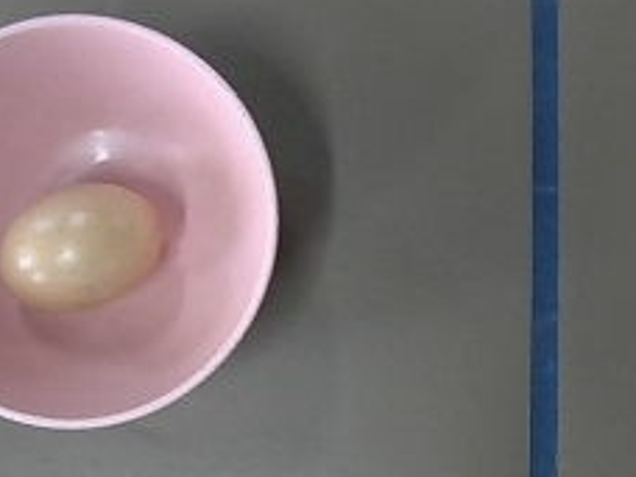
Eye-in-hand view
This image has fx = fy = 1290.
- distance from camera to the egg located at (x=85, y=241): 45.4 centimetres
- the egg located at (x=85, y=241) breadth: 5.8 centimetres
